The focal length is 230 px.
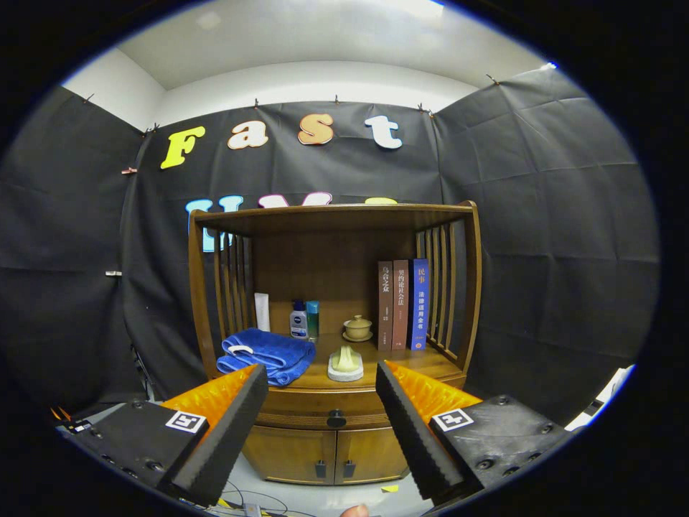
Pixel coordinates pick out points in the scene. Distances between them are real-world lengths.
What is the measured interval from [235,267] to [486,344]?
1093 millimetres

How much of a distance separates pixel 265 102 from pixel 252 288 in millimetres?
1325

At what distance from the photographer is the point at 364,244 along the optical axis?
74.5 cm

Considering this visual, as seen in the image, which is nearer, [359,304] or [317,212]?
[317,212]

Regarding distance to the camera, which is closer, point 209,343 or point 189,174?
point 209,343

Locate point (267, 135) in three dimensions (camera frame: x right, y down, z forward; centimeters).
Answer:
(-39.9, -77.9, 106.9)

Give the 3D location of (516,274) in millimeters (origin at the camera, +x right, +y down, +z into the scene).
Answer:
(724, 66, 789)

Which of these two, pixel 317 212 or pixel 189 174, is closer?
pixel 317 212

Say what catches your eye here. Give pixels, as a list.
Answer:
- wooden cabinet (335, 345)

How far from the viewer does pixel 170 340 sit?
0.973 m

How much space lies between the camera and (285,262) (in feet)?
2.410

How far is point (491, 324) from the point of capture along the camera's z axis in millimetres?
877

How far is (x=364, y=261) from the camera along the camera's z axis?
0.743 meters

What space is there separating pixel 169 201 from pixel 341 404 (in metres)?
1.312

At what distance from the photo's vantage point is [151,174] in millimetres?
963

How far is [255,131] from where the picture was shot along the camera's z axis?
3.489ft

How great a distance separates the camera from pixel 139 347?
86.4 centimetres

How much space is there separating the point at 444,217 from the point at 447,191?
847 millimetres
